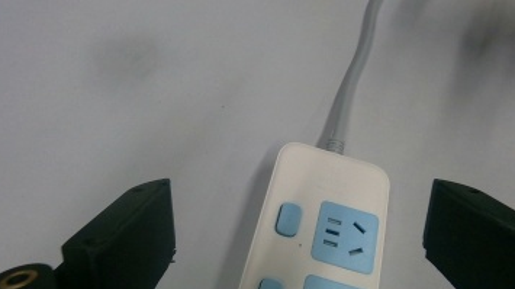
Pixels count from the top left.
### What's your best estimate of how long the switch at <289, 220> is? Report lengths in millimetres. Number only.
19

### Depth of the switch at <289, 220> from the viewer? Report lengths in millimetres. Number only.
173

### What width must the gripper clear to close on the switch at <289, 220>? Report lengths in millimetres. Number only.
13

